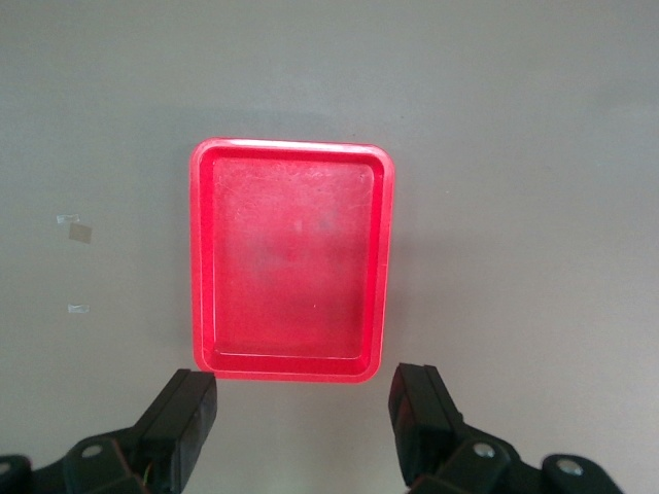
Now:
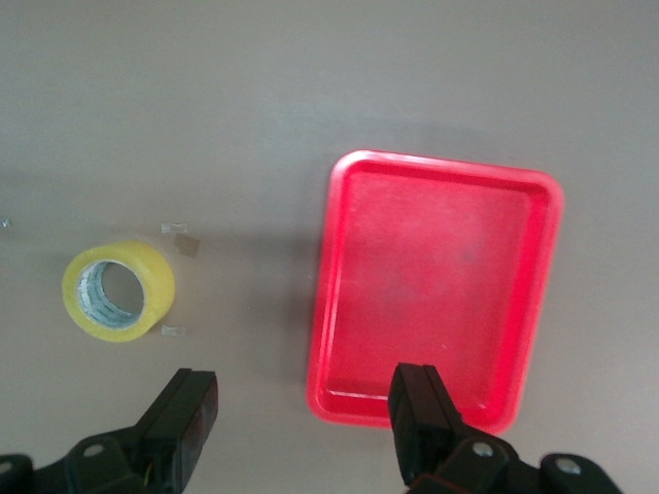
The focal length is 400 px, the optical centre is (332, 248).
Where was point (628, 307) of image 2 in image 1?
[475, 259]
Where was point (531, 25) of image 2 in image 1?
[354, 17]
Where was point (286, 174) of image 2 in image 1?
[158, 164]
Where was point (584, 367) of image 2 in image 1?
[443, 316]
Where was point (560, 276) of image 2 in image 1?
[410, 236]
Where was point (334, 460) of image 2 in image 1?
[232, 413]
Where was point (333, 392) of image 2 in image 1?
[223, 353]
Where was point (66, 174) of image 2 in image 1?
out of view
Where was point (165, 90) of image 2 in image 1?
[43, 98]
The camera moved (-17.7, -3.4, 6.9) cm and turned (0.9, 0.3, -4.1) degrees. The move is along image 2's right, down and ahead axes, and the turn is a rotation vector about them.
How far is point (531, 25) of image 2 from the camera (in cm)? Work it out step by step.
Same point in image 1: (354, 17)
Lens distortion: small
Corrected for the turn = (354, 17) rotated by (-0.9, -0.3, 4.1) degrees = (368, 27)
Disparity in x = 368 - 531 = -163 px
Pixels from centre = 368 - 332 = 36 px
Depth = (focal length * move right - pixels from centre * move ahead) / disparity = (400 * (-17.7) - 36 * 6.9) / (-163) = (-7080 - 248.4) / (-163) = -7328.4 / (-163) = 45.0 cm
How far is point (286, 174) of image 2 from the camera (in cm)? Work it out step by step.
Same point in image 1: (158, 164)
Lens distortion: small
Corrected for the turn = (158, 164) rotated by (-0.9, -0.3, 4.1) degrees = (162, 158)
Disparity in x = 162 - 286 = -124 px
Pixels from centre = 162 - 332 = -170 px
Depth = (focal length * move right - pixels from centre * move ahead) / disparity = (400 * (-17.7) - (-170) * 6.9) / (-124) = (-7080 - (-1173)) / (-124) = -5907 / (-124) = 47.6 cm
